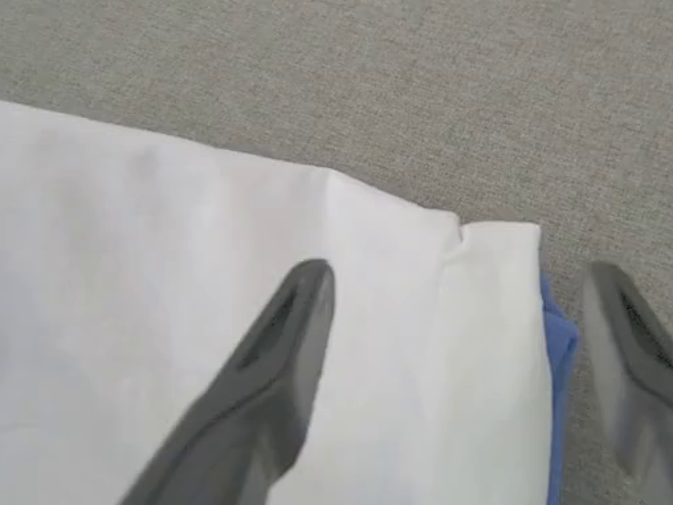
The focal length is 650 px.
<question>How much distance separates the camera from pixel (519, 419)?</question>
<answer>16.1 cm</answer>
<question>So how far is pixel (639, 93) from pixel (519, 419)?</question>
<answer>14.4 cm</answer>
<question>Give me the depth of pixel (427, 438).</question>
<answer>17.0 cm</answer>
<question>For my depth test, please say which of pixel (339, 497) and pixel (31, 373) is the farther object.</question>
<answer>pixel (31, 373)</answer>
<question>Going by depth from the camera, is pixel (437, 31) the nearer one relative to pixel (639, 93)? Reply YES or NO.</question>
<answer>NO</answer>
<question>How much is the distance from pixel (339, 497) to pixel (390, 202)?</question>
<answer>8.4 cm</answer>
<question>From where this photo was taken, how far away is pixel (390, 202)?</question>
<answer>20.3 cm</answer>
